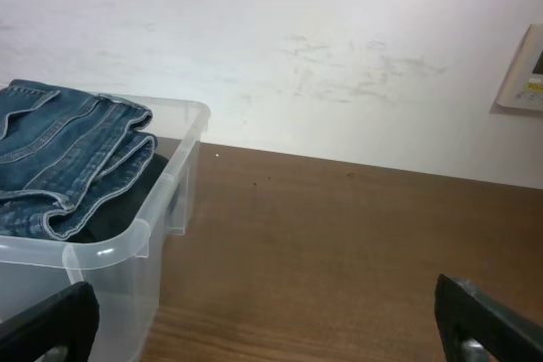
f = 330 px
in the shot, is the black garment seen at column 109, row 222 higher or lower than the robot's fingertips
higher
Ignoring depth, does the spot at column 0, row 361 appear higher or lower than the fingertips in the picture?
lower
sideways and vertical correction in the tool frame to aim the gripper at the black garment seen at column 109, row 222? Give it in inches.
4.4 inches left, 2.5 inches down
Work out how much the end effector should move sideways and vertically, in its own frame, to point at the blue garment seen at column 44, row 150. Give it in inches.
7.1 inches left, 0.9 inches down
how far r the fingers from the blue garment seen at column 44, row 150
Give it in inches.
~10.4 inches
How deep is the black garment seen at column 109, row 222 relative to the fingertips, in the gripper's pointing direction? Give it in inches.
~5.6 inches
